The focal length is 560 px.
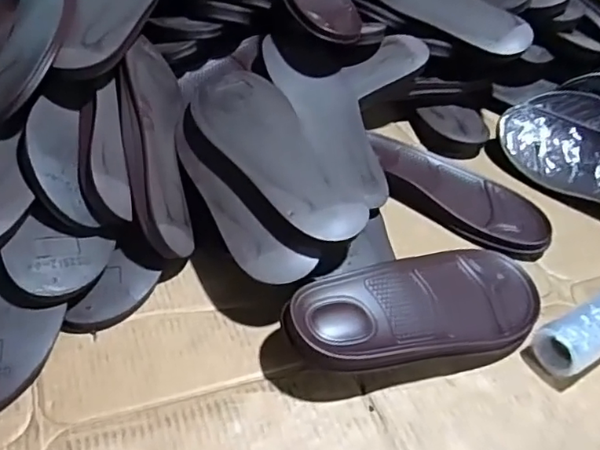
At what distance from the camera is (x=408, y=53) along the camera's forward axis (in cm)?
71.0

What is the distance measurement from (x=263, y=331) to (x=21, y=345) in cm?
19.0

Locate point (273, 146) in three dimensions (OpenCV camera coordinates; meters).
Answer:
(-0.026, -0.076, 0.535)

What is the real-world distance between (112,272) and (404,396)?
0.258 meters

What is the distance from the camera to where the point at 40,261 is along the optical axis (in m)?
0.428

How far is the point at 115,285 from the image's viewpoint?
18.40 inches

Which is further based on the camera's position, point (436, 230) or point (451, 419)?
point (436, 230)

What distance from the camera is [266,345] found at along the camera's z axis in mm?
466

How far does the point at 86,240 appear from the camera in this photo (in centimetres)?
46.1

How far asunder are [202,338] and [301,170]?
172 mm

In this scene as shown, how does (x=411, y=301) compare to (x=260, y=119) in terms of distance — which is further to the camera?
(x=260, y=119)

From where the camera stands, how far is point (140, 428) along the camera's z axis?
0.395 meters

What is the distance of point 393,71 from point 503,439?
0.435m

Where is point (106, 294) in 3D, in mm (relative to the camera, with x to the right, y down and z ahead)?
(-163, 59, 459)

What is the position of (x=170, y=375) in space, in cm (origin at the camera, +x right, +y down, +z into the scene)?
(-10.1, 11.6, 43.2)

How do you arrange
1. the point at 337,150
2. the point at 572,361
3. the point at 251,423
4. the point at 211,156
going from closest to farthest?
the point at 251,423, the point at 572,361, the point at 211,156, the point at 337,150

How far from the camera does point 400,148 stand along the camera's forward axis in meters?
0.680

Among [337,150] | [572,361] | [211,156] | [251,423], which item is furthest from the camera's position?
[337,150]

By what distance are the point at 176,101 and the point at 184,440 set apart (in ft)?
1.146

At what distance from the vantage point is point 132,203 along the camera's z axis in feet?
1.563

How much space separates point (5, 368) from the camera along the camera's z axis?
1.290 ft

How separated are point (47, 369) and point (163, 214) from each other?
0.154m

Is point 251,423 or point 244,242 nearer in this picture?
point 251,423
